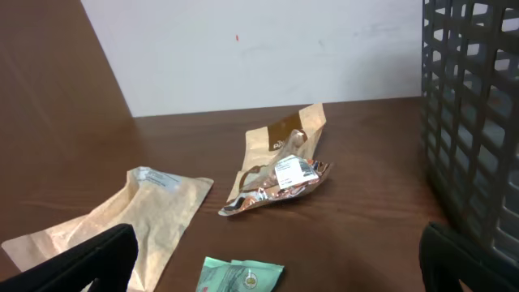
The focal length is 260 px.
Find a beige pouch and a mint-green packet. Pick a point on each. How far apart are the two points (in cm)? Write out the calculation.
Beige pouch: at (157, 201), depth ≈ 35.1 cm
Mint-green packet: at (238, 276), depth ≈ 23.2 cm
Offset in the image plane ≈ 12.6 cm
Depth offset = 35.1 - 23.2 = 11.9 cm
Straight-line distance = sqrt(offset in the image plane^2 + depth offset^2) = sqrt(12.6^2 + 11.9^2) = 17.3 cm
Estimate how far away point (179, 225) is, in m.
0.348
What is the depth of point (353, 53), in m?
0.546
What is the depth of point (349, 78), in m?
0.575
